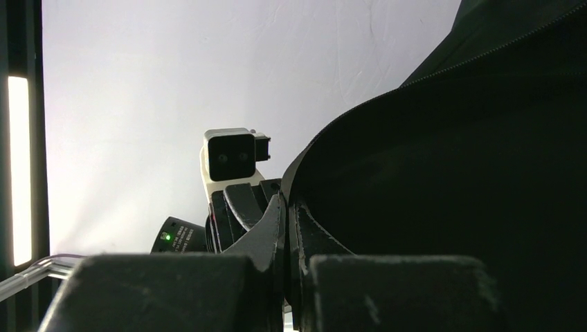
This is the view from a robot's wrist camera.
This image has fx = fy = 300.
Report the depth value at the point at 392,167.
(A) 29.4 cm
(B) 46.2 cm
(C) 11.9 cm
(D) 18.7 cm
D
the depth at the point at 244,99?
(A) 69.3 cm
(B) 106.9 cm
A
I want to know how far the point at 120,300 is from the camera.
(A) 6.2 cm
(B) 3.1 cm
B
